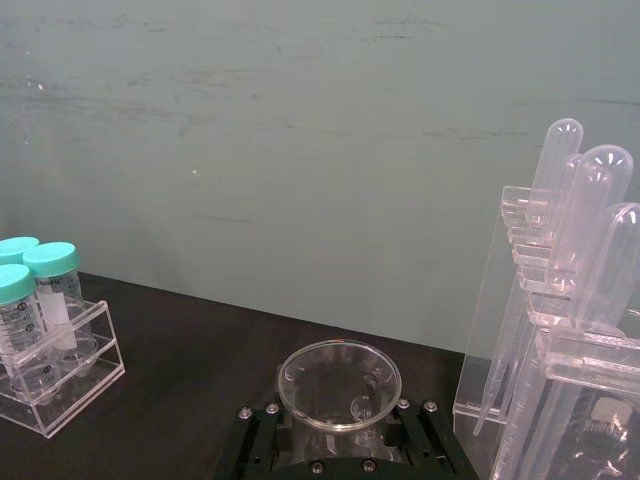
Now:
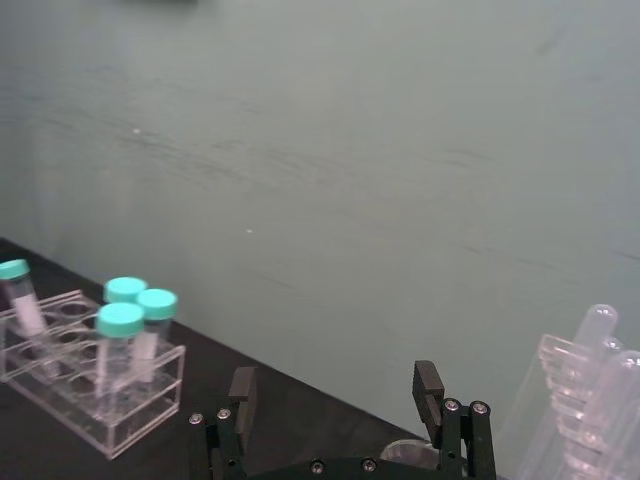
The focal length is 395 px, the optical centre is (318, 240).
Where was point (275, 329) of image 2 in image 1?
[249, 269]
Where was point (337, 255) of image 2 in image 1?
[292, 175]
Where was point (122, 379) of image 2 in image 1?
[27, 351]
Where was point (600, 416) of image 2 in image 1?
[570, 258]
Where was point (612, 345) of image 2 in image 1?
[577, 162]
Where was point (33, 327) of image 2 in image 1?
out of view
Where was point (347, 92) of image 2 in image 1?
out of view
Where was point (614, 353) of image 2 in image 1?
[580, 171]
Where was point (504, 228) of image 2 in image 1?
[462, 101]
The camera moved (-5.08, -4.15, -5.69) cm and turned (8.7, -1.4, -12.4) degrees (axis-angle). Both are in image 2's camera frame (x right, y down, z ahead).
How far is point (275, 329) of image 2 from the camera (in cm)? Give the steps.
Match in image 1: (249, 269)
Lens distortion: small
Corrected for the turn = (249, 269) rotated by (-8.7, 1.4, 12.4) degrees = (246, 315)
Disparity in x = 246 - 275 = -29 px
Pixels from centre = 246 - 318 = -72 px
Depth = (focal length * move right - pixels from centre * move ahead) / disparity = (395 * (-5.08) - (-72) * (-5.69)) / (-29) = (-2006.6 - 409.68) / (-29) = -2416.28 / (-29) = 83.3 cm
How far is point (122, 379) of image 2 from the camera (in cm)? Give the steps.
Match in image 1: (27, 351)
Lens distortion: small
Corrected for the turn = (27, 351) rotated by (-8.7, 1.4, 12.4) degrees = (6, 348)
Disparity in x = 6 - 122 = -116 px
Pixels from centre = 6 - 318 = -312 px
Depth = (focal length * move right - pixels from centre * move ahead) / disparity = (395 * (-5.08) - (-312) * (-5.69)) / (-116) = (-2006.6 - 1775.28) / (-116) = -3781.88 / (-116) = 32.6 cm
